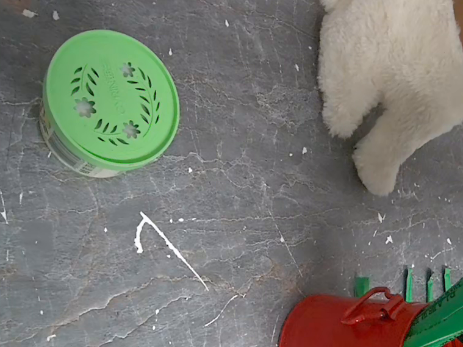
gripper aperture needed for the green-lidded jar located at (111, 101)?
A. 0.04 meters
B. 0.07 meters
B
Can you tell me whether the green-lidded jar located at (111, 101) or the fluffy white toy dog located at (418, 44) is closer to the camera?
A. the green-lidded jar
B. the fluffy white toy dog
A
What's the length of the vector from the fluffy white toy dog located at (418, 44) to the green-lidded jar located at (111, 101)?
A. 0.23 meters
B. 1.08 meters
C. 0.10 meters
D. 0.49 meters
A
